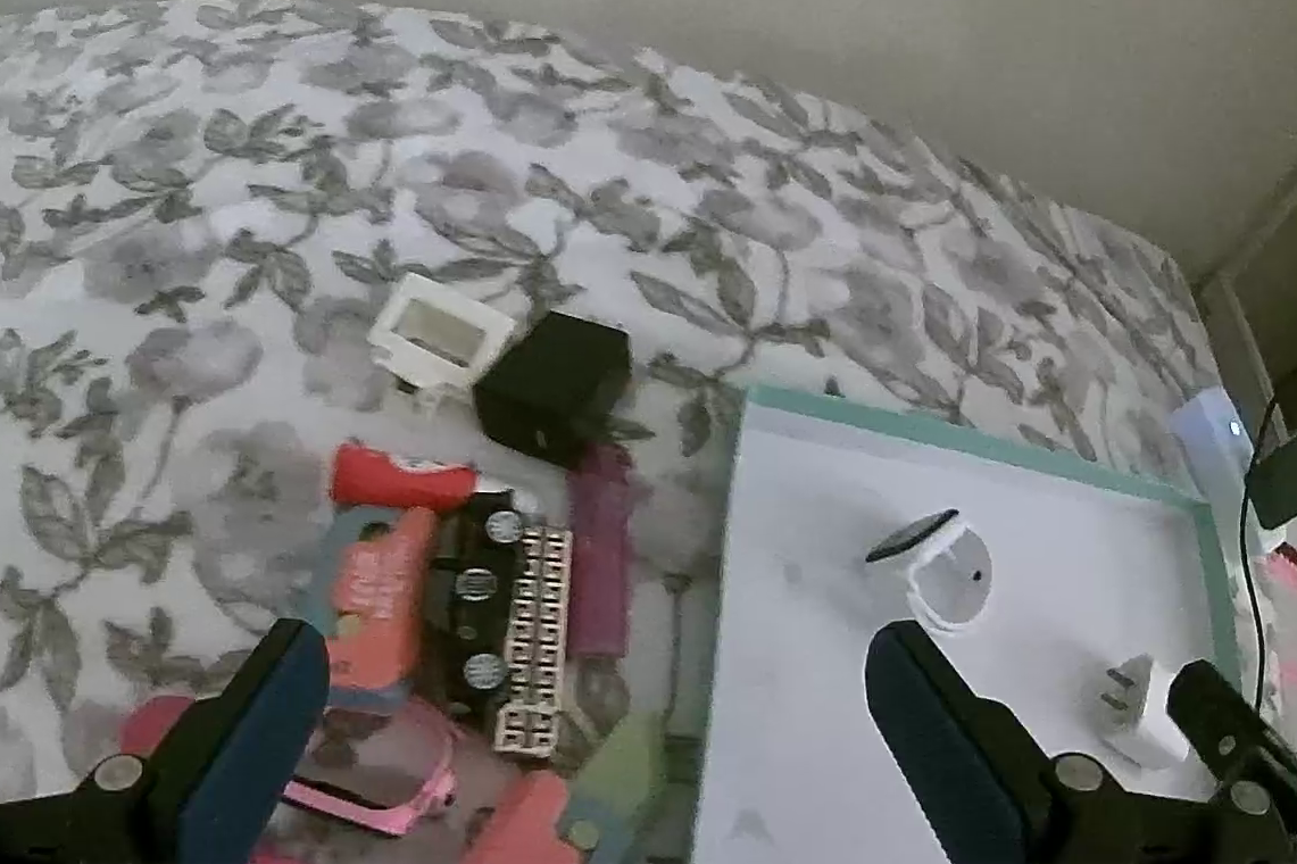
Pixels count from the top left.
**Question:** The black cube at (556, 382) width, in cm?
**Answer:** 4.8 centimetres.

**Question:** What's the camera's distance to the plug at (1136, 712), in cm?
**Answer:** 21.6 centimetres.

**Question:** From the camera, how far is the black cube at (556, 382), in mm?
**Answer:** 253 millimetres.

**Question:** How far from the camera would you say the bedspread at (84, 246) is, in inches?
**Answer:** 11.6 inches.

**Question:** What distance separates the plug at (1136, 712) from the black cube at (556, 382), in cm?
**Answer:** 28.6 centimetres.

